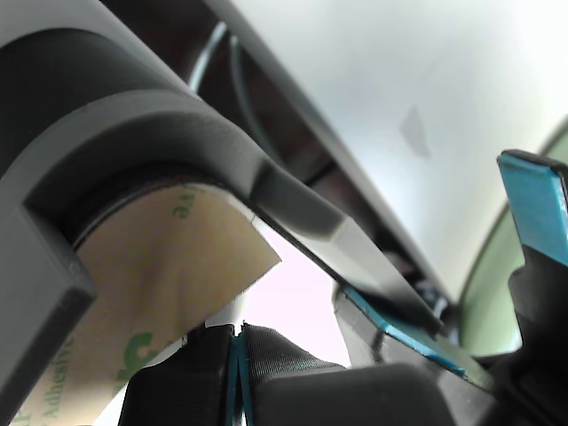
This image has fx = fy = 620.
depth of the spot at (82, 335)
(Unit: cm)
10.3 centimetres
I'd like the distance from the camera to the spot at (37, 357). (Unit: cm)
7.8 centimetres
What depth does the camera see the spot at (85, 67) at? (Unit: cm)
11.4 centimetres
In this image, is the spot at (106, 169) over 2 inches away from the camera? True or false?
True
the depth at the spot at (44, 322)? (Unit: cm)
7.7 centimetres
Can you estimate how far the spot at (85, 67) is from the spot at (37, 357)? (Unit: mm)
63 millimetres
